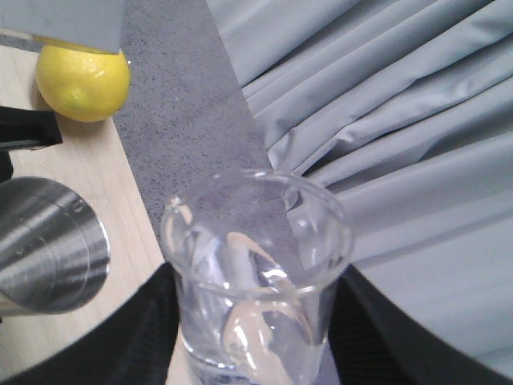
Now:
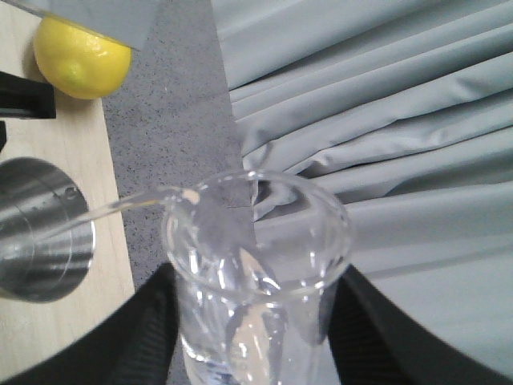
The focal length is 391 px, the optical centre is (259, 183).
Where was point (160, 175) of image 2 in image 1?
[185, 182]
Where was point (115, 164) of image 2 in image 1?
[138, 179]
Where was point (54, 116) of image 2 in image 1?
[60, 141]
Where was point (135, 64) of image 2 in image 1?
[142, 80]
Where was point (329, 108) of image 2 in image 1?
[344, 83]
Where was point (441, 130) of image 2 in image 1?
[466, 80]
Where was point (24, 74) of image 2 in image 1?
[32, 108]
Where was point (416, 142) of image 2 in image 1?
[441, 98]
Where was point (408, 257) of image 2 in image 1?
[456, 219]
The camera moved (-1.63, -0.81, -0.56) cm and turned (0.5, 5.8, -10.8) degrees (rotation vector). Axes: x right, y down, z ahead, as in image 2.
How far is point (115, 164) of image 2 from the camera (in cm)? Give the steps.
Match in image 1: (138, 179)
Lens distortion: small
Corrected for the turn = (138, 179) rotated by (-0.5, -5.8, 10.8) degrees = (96, 155)
Disparity in x = 96 − 115 = -19 px
Pixels from centre = 96 − 259 = -163 px
Depth = (focal length × move right − pixels from centre × move ahead) ÷ disparity = (391 × (-1.63) − (-163) × (-0.56)) ÷ (-19) = (-637.33 − 91.28) ÷ (-19) = -728.61 ÷ (-19) = 38.3 cm
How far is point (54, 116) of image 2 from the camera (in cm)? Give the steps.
Match in image 1: (60, 141)
Lens distortion: small
Corrected for the turn = (60, 141) rotated by (-0.5, -5.8, 10.8) degrees = (20, 100)
Disparity in x = 20 − 54 = -34 px
Pixels from centre = 20 − 259 = -239 px
Depth = (focal length × move right − pixels from centre × move ahead) ÷ disparity = (391 × (-1.63) − (-239) × (-0.56)) ÷ (-34) = (-637.33 − 133.84) ÷ (-34) = -771.17 ÷ (-34) = 22.7 cm
